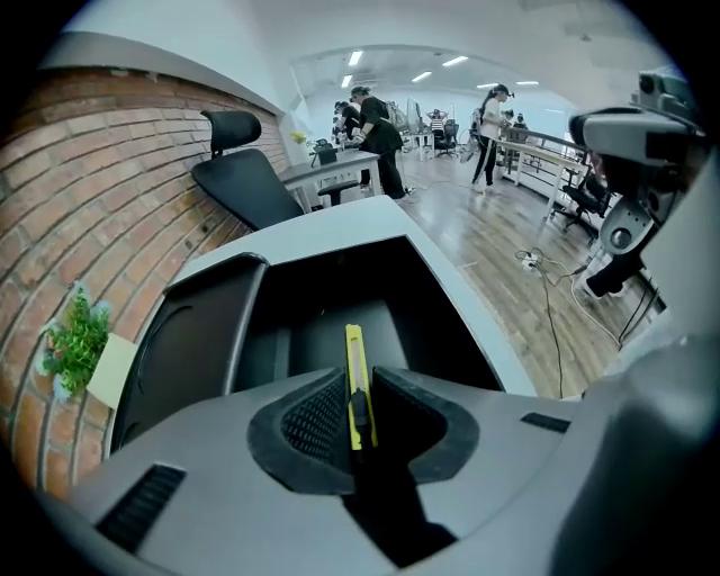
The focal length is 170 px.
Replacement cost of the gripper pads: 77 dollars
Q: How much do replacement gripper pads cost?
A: Replacement gripper pads cost 77 dollars.
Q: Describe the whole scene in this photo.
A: A gripper holds a yellow and black utility knife over an open, pale container with a dark inside. Behind it is a bright room with a wooden floor, desks, office chairs and several people standing at work. A brick wall runs along the left side, and part of a robot or machine is visible on the right.
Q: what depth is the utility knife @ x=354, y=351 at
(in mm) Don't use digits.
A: one hundred thirty-one millimetres
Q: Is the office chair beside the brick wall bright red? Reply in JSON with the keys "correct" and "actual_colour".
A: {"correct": false, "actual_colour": "black"}
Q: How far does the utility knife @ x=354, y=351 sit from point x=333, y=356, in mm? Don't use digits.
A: twenty millimetres
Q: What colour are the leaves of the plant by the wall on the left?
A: Green
